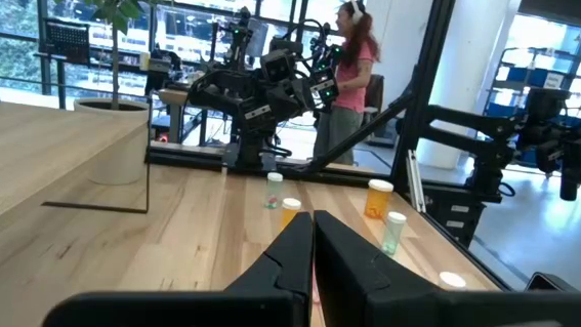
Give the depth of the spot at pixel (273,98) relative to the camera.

60.5 cm.

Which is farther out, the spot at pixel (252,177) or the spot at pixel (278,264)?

The spot at pixel (252,177).

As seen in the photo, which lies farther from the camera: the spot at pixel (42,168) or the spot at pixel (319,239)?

The spot at pixel (42,168).

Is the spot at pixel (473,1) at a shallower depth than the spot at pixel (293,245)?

No.

